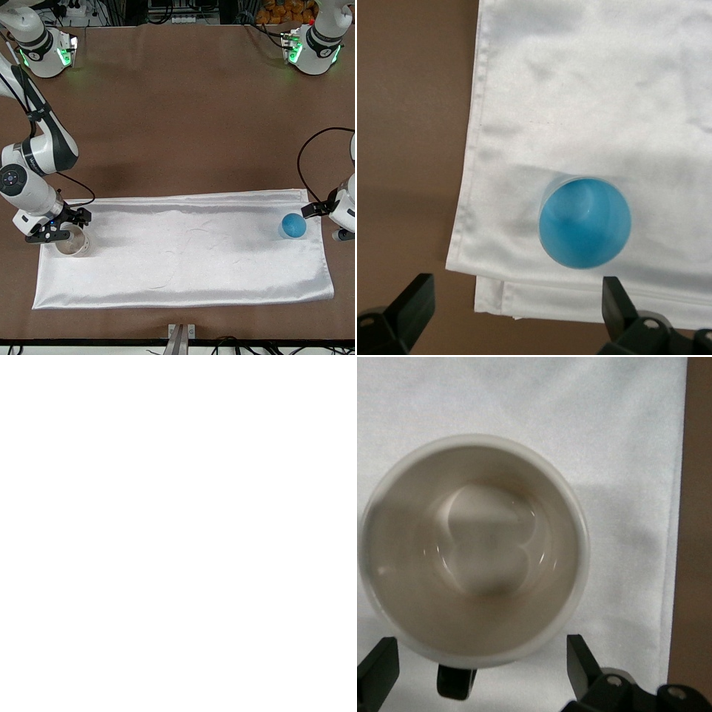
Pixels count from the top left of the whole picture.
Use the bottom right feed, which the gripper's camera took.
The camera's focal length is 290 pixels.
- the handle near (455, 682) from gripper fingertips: 28 millimeters
